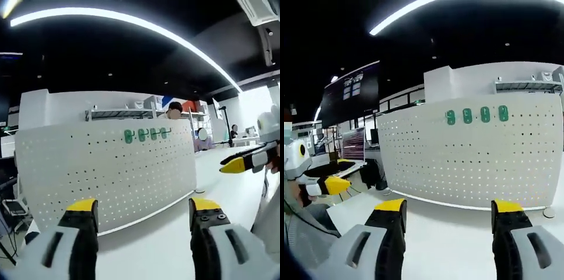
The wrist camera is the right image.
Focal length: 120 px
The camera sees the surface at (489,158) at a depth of 12.2 in.
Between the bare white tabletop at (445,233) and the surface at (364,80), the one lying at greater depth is the surface at (364,80).
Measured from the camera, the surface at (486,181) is 12.7 in away.
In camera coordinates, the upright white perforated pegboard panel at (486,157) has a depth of 12.4 in.
